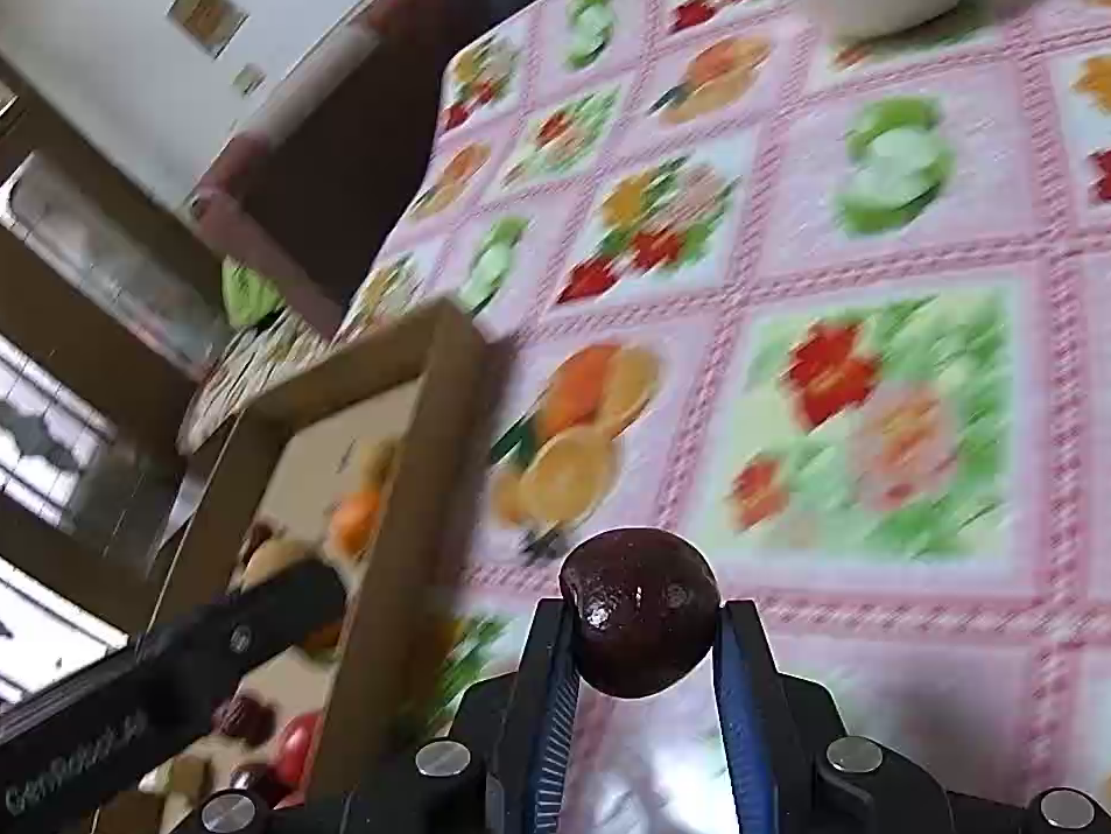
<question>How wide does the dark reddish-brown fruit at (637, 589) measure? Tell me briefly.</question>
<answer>It measures about 2.4 centimeters.</answer>
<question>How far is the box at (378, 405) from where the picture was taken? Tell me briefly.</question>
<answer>Depth: 38.5 centimeters.</answer>
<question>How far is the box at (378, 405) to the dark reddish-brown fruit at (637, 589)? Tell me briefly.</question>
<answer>Estimated: 31.1 centimeters.</answer>
